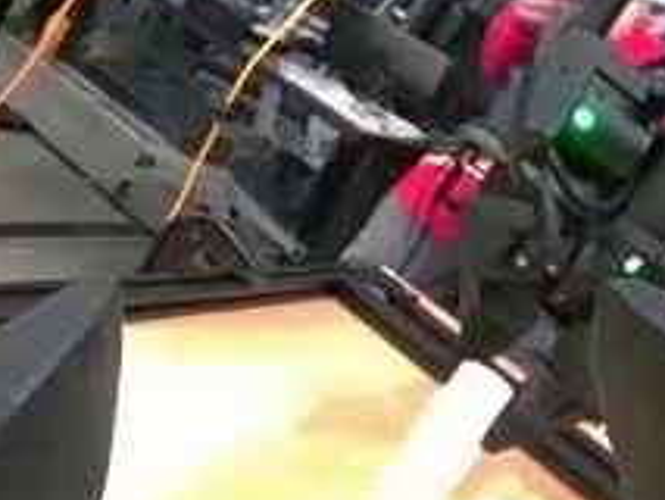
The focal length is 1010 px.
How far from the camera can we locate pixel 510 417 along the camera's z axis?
618 mm

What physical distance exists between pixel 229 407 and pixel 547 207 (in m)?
0.210

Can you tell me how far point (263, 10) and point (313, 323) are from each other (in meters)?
1.932

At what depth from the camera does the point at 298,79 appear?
2280 millimetres

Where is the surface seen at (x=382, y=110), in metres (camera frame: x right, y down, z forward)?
(0.116, -0.338, 2.443)

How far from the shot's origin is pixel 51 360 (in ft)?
0.270

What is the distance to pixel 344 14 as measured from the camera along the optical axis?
260.3 cm

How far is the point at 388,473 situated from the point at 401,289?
307mm

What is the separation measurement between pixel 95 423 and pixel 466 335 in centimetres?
58.9

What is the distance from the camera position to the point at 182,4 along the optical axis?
97.11 inches

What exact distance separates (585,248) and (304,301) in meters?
0.282

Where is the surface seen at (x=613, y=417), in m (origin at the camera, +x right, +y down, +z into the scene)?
(0.027, 0.016, 0.104)

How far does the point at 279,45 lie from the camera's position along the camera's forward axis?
2450mm

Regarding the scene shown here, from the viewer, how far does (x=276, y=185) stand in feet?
12.445

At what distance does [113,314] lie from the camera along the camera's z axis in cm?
9.9

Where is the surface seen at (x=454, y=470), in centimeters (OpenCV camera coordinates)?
(7.5, 13.9, 67.2)

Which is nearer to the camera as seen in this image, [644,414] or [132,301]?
[644,414]

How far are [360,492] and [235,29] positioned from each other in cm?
196.2

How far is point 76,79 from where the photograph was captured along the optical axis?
13.343 feet
